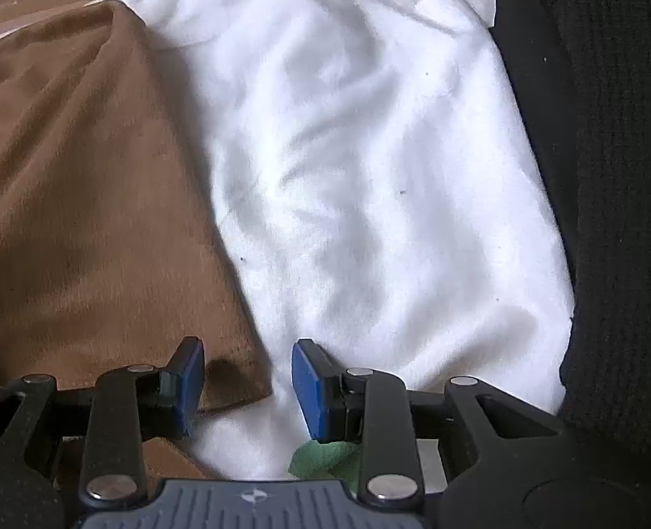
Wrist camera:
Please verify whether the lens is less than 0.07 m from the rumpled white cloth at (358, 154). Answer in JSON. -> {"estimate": false}
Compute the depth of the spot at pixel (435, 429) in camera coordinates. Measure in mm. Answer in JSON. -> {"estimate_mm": 89}
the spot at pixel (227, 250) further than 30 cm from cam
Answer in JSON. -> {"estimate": false}
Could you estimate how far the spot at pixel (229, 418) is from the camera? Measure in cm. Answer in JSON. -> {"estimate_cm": 14.6}
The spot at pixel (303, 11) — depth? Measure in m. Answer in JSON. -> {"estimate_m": 0.197}
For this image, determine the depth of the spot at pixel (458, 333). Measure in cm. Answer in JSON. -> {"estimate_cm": 14.2}
